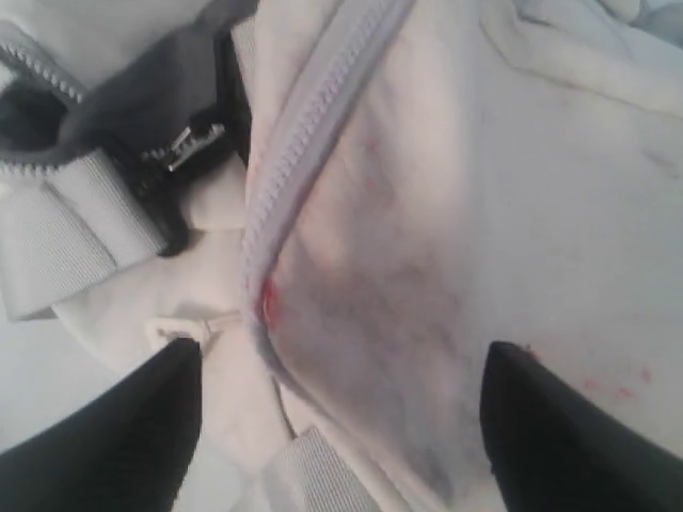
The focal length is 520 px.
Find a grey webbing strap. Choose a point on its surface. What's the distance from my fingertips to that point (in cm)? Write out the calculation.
Where the fingertips would meet: pixel (347, 372), depth: about 12.0 cm
Grey webbing strap: pixel (75, 228), depth: about 18.6 cm
Forward = object depth - fingertip depth = 18.6 - 12.0 = 6.6 cm
Right of the fingertips: about -9.4 cm
Down from the fingertips: about -3.3 cm
Total distance = sqrt(forward^2 + right^2 + down^2) = sqrt(6.6^2 + (-9.4)^2 + (-3.3)^2) = 12.0 cm
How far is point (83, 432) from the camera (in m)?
0.077
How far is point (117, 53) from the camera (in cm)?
22.3
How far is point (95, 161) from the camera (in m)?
0.178
